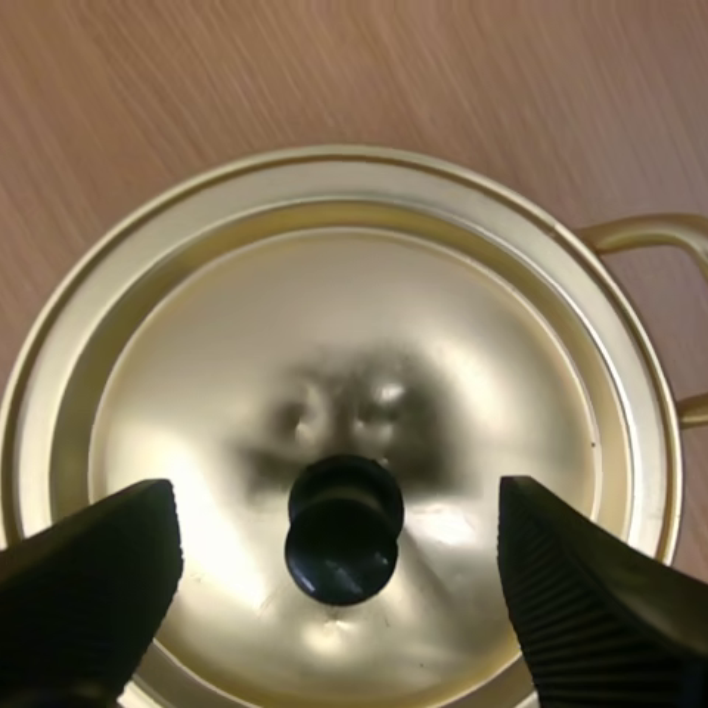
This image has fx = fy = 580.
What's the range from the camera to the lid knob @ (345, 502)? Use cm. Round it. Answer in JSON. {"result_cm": 12}
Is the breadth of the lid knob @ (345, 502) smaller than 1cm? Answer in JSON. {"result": false}
